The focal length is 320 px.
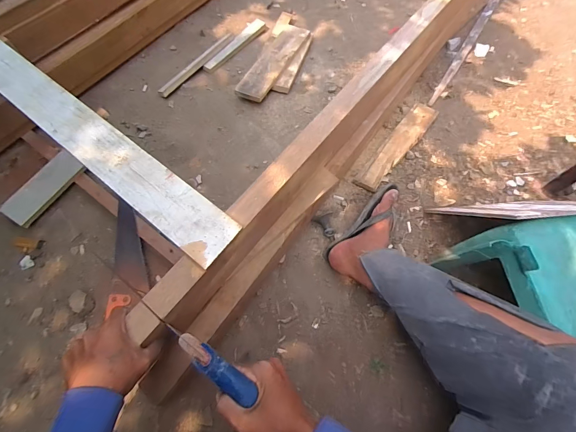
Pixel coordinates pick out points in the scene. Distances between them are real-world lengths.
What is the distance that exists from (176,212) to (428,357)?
0.505 metres

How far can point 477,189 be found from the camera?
2.980ft

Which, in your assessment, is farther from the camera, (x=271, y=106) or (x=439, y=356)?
(x=271, y=106)

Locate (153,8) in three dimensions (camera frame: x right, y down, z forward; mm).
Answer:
(-429, -661, 965)

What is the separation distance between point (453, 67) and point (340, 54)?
37.2 cm

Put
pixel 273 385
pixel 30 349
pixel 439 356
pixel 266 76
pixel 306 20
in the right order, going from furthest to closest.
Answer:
pixel 306 20 → pixel 266 76 → pixel 30 349 → pixel 439 356 → pixel 273 385

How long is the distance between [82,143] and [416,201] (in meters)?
0.790

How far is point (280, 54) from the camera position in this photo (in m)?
1.021

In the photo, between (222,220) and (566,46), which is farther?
(566,46)

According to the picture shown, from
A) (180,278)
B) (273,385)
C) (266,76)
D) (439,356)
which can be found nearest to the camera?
(273,385)

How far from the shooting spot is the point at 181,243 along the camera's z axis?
0.500 metres

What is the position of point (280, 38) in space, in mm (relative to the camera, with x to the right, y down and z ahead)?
(-27, -595, 1055)

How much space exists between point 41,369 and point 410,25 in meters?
1.118

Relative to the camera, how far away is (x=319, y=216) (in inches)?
33.12

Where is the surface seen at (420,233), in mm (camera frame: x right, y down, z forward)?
(335, 43, 857)

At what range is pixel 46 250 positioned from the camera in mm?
755

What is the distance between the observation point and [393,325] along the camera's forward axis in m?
0.766

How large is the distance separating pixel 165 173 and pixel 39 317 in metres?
0.486

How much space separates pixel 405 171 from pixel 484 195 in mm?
209

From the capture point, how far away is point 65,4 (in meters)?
0.755

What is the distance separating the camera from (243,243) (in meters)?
0.579

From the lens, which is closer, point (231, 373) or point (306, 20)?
point (231, 373)

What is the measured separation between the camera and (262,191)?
56.2cm
